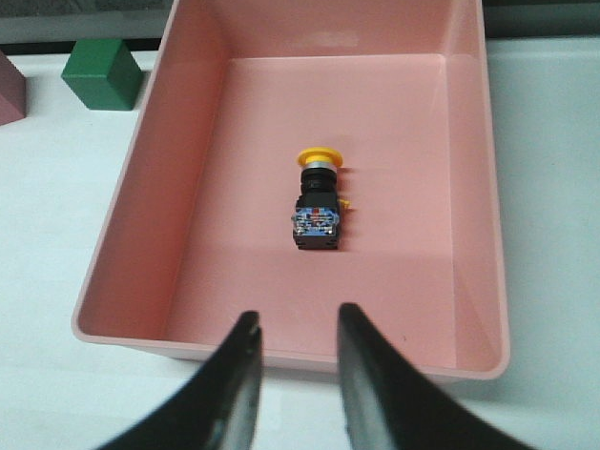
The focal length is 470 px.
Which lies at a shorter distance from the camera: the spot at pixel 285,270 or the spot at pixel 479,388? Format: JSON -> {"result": "spot at pixel 479,388"}
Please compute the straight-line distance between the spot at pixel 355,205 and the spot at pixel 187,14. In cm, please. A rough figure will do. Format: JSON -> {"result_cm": 21}
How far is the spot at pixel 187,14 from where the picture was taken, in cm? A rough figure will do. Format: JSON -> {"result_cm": 39}
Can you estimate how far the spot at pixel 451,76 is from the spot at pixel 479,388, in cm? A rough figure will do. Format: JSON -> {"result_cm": 26}
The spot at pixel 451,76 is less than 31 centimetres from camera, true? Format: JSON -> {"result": false}
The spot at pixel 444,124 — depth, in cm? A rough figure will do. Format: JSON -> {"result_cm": 41}
